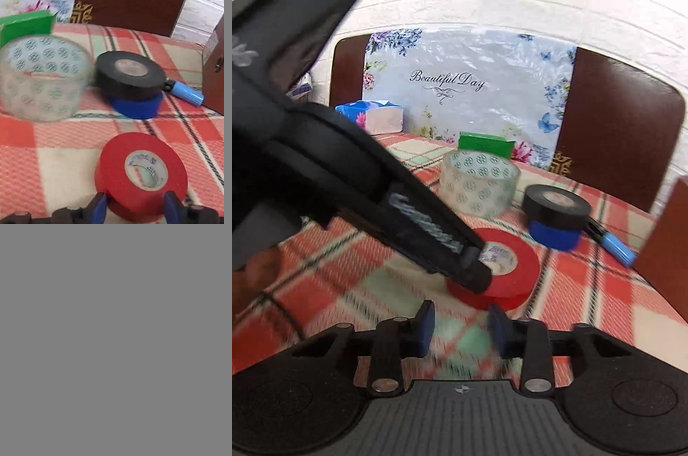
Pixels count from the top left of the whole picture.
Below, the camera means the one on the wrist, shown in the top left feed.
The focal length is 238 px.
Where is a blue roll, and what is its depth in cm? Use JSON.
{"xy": [138, 106], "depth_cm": 23.4}
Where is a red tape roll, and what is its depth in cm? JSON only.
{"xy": [141, 171], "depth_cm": 16.4}
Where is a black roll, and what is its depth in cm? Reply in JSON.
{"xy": [130, 74], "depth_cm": 23.2}
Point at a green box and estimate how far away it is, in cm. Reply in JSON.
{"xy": [24, 25], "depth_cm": 19.6}
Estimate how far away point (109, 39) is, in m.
0.335
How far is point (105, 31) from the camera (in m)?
0.354
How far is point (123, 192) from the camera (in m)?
0.146
